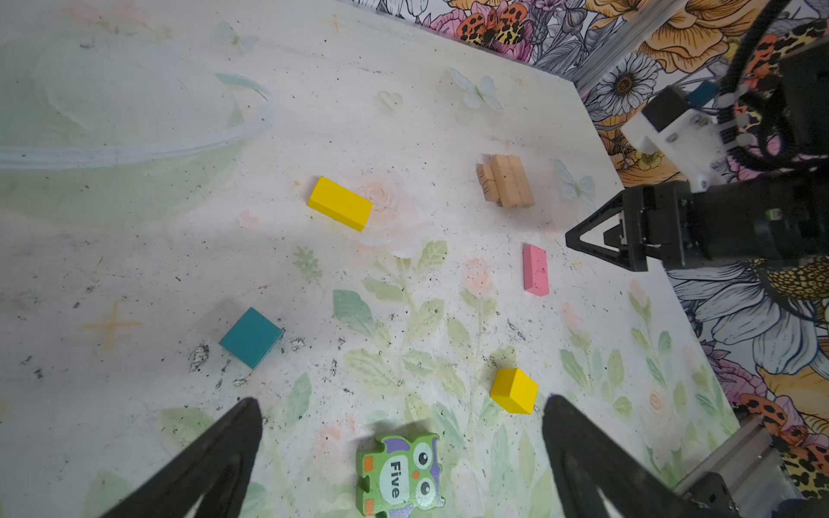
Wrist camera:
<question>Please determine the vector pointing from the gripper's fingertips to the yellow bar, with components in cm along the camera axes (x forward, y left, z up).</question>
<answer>20.6, 6.5, 9.5</answer>
